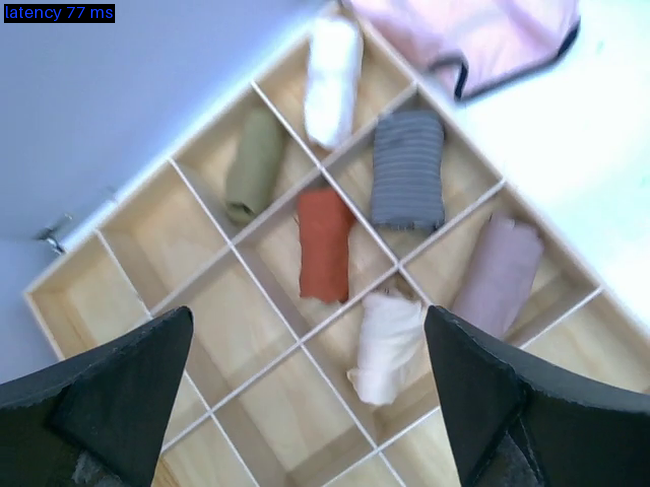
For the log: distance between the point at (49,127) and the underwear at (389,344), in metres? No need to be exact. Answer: Just about 0.37 m.
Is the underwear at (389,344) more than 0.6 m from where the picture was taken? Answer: No
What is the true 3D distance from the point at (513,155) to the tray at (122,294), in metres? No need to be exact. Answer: They're about 0.43 m apart.
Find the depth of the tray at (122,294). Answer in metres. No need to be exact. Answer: Depth: 0.44 m.
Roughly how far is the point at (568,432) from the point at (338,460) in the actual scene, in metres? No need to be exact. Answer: Around 0.35 m.
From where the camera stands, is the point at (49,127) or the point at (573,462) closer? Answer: The point at (573,462).
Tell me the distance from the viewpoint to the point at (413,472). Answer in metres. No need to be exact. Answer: About 0.36 m.
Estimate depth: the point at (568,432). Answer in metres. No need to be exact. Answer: Close to 0.06 m.
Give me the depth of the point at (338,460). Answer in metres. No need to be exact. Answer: Roughly 0.37 m from the viewpoint.
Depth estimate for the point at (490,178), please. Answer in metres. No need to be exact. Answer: It's roughly 0.34 m from the lens.
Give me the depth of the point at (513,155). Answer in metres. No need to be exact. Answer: I'd estimate 0.36 m.
